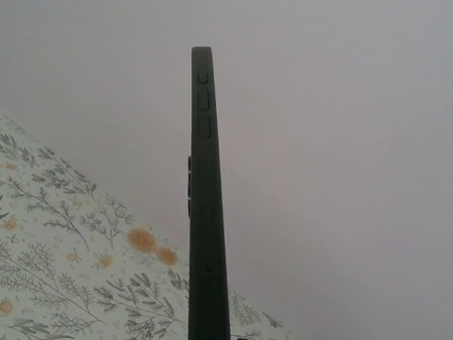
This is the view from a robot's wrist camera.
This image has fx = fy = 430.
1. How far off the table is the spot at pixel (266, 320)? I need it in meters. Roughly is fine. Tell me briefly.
Its height is 0.00 m.
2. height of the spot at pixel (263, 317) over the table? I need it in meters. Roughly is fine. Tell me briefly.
Its height is 0.00 m.
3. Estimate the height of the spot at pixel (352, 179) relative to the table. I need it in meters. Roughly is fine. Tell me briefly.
It's 0.23 m up.
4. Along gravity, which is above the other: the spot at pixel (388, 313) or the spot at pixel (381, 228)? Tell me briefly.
It's the spot at pixel (381, 228).
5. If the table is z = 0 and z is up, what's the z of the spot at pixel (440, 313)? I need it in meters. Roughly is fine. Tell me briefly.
It's 0.17 m up.
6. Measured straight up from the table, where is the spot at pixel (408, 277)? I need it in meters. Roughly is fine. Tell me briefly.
It's 0.18 m up.
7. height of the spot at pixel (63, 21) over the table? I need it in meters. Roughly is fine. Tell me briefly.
Its height is 0.17 m.
